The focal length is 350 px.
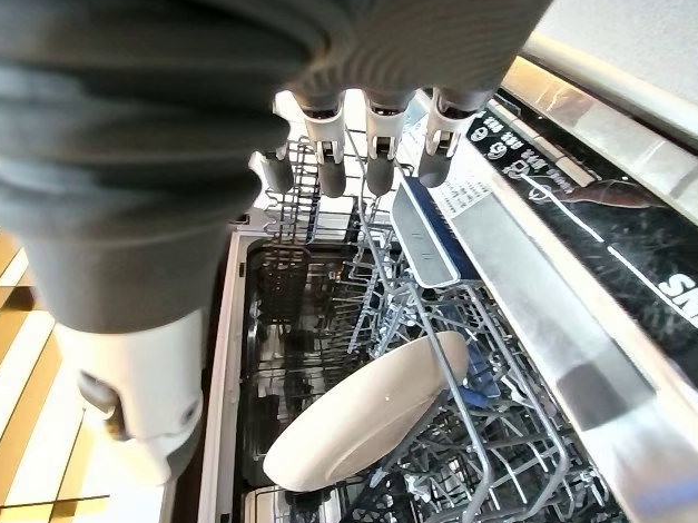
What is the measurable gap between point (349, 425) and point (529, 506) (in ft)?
0.34

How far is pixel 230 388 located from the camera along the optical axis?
355mm

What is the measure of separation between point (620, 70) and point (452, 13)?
15.7cm

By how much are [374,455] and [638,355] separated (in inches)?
7.95

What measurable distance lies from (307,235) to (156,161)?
520 millimetres

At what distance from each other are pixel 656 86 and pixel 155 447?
0.22 meters

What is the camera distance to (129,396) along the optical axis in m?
0.06

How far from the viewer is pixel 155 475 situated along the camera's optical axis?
0.08 m

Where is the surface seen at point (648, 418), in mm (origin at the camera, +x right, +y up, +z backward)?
(73, -38, -86)

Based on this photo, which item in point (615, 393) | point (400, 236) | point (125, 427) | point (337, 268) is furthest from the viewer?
point (337, 268)

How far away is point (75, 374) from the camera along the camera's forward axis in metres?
0.06

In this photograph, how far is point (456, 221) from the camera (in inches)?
6.78

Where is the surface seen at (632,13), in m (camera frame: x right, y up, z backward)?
(0.129, 0.112, -0.168)

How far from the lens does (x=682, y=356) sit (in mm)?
81

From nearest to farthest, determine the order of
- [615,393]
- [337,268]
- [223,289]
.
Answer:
[615,393]
[223,289]
[337,268]

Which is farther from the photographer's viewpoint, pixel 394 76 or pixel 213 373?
pixel 213 373

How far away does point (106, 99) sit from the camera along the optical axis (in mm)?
41

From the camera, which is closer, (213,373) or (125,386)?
(125,386)

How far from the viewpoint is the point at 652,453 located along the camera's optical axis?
0.08 m

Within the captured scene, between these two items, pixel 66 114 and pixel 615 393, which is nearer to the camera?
pixel 66 114

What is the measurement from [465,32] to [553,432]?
18.6 cm

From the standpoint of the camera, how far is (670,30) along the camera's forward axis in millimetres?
155

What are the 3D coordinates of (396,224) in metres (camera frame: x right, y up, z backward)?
(0.049, 0.038, -0.364)
